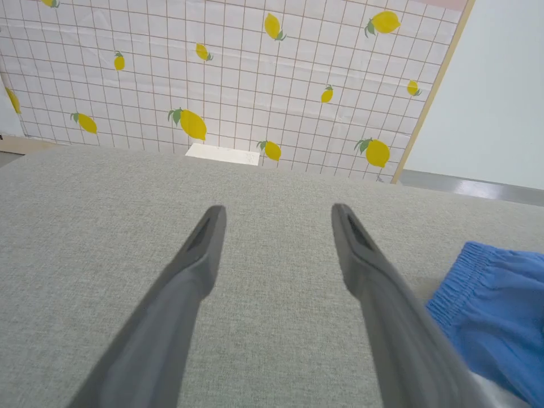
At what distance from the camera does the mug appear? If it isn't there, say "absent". absent
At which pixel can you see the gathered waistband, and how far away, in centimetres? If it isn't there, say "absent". (458,277), 21.7 centimeters
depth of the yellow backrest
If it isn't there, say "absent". absent
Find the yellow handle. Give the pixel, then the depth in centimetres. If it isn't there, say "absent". absent
